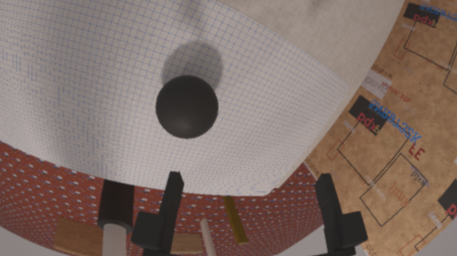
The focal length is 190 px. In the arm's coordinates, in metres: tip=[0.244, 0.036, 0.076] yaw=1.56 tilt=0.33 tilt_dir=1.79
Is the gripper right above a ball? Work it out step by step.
Ball: pixel (186, 107)
Spot straight below the gripper: (213, 92)
Offset right in the image ≈ -0.035 m
Offset up in the image ≈ 0.023 m, ignoring height (the point only appears below the landing spot because of the viewpoint)
Image right, in the arm's axes = (cos(yaw), sin(yaw)) = (cos(1.56), sin(1.56)) = (0.011, 1.000)
Image up, in the arm's axes = (-sin(yaw), cos(yaw)) = (-1.000, 0.011)
Move = offset right * image right + offset up * image up = -0.035 * (0.011, 1.000) + 0.023 * (-1.000, 0.011) = (-0.023, -0.035) m
Target = tip + move = (0.244, 0.036) + (-0.023, -0.035) = (0.221, 0.001) m
Distance to move = sqrt((-0.023)^2 + (-0.035)^2) = 0.042 m
Lined up (within 0.02 m)? 0.042 >= 0.02, so no
